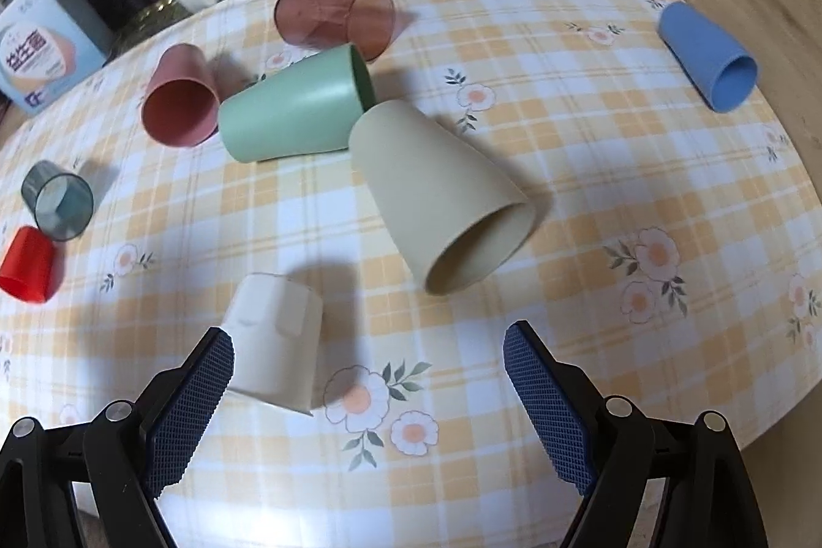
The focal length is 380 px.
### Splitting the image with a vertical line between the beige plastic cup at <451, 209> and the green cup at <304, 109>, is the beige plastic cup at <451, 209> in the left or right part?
Right

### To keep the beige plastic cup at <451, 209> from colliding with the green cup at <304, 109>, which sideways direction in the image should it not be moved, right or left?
Left

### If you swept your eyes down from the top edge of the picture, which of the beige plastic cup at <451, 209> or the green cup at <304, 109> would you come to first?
The green cup

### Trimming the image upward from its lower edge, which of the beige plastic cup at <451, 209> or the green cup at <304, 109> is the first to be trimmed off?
The beige plastic cup

